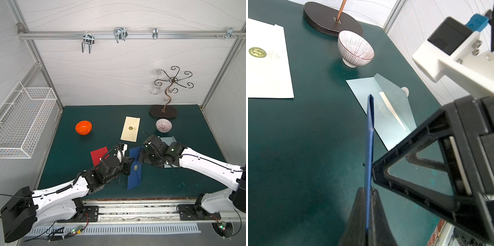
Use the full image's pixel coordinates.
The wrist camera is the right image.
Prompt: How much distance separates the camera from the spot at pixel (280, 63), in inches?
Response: 11.6

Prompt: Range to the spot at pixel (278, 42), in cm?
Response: 31.9

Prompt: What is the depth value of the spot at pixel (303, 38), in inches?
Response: 14.6

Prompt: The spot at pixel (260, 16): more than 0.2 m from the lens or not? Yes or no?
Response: Yes.

